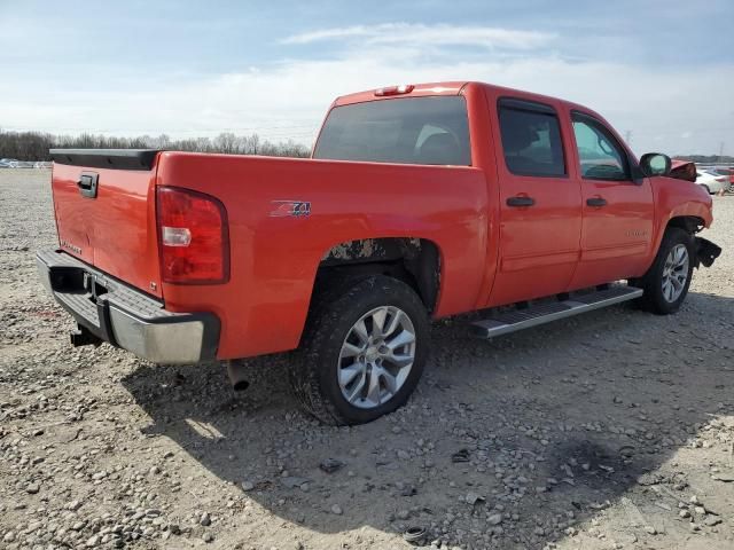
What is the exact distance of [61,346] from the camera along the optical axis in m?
4.39

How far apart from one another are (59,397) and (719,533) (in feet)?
12.0

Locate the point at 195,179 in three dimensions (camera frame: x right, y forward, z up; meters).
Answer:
(-0.75, 2.54, 0.42)

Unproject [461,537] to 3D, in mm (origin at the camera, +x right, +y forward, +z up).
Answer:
(402, 2469, -1117)

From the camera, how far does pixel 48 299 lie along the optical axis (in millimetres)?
5574

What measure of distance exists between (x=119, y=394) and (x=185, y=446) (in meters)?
0.82

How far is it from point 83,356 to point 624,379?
3.98 metres

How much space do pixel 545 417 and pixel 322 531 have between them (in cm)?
172

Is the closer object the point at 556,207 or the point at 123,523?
the point at 123,523

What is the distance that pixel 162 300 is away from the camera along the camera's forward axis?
2.71 m

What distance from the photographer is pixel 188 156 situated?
2.54 metres

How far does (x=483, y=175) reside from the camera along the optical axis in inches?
147

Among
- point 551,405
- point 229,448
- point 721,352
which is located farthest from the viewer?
point 721,352

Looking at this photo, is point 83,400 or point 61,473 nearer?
point 61,473

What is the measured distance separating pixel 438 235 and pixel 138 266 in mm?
1691

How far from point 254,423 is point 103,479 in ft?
2.82

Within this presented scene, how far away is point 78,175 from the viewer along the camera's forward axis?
3389 mm

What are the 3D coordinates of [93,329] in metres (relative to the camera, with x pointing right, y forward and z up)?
(-1.43, 3.05, -0.29)

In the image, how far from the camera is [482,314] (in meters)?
5.02

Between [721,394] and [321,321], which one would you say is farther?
[721,394]

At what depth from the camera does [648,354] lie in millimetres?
4879

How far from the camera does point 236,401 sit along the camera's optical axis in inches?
144

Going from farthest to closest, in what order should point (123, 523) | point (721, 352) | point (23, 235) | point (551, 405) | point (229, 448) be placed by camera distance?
point (23, 235) → point (721, 352) → point (551, 405) → point (229, 448) → point (123, 523)
